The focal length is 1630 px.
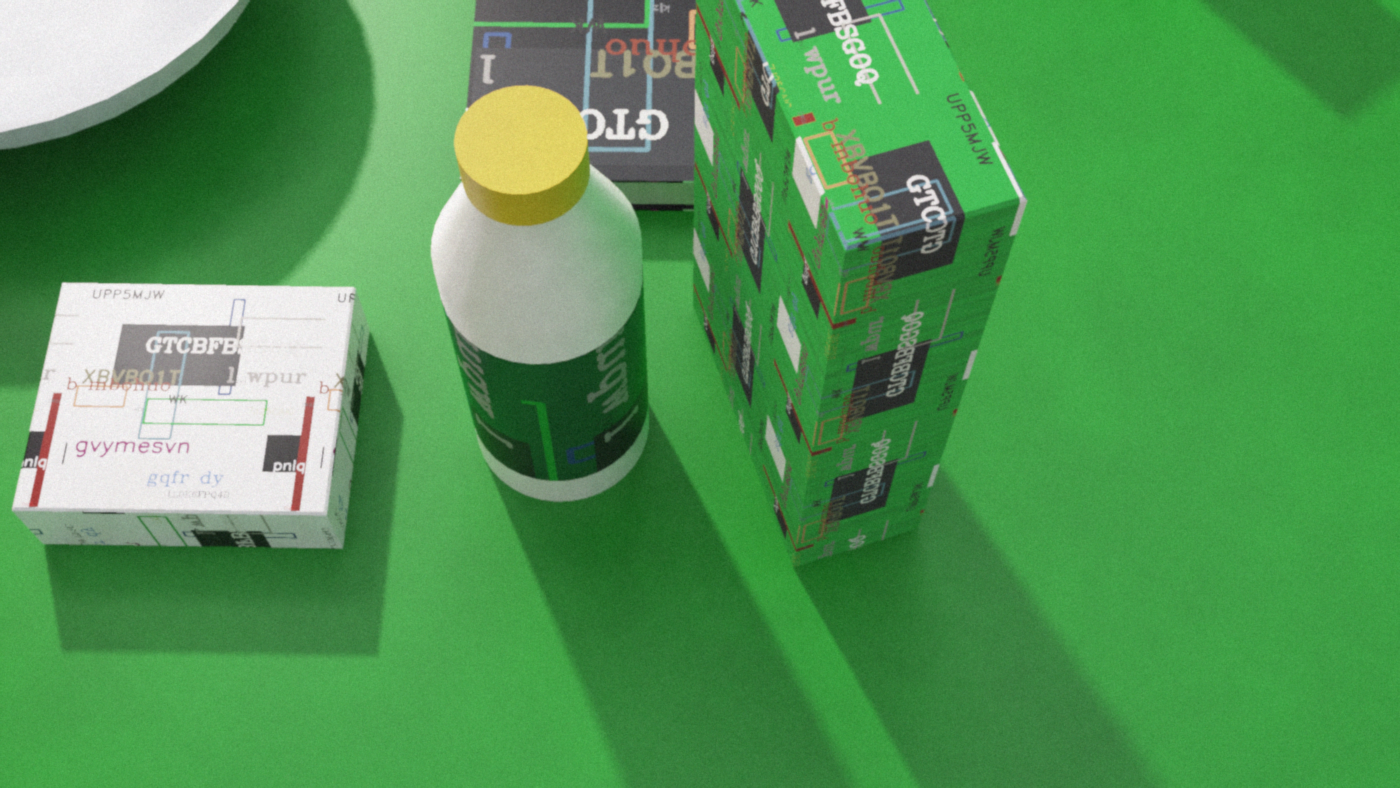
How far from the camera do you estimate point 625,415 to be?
0.458 m

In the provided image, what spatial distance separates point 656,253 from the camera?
1.729 ft

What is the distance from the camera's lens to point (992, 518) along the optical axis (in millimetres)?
486

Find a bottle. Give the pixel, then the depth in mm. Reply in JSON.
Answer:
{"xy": [544, 298], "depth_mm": 391}

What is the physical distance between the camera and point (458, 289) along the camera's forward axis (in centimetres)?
39.7

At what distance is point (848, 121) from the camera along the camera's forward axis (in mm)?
337

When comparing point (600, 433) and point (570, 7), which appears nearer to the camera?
point (600, 433)

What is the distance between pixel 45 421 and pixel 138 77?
0.109 m

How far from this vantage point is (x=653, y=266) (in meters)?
0.525

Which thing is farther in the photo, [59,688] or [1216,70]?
[1216,70]

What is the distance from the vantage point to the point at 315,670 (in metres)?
0.463

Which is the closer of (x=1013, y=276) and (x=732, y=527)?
(x=732, y=527)

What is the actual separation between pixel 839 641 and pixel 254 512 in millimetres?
169

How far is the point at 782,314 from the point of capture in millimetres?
395

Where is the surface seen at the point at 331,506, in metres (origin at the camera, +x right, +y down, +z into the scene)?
(-0.104, 0.032, 0.463)

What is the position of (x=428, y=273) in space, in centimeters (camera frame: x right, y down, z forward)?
(-8.7, -3.9, 52.3)

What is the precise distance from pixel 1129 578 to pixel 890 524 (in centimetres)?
7.2

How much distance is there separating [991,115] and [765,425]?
0.163 m
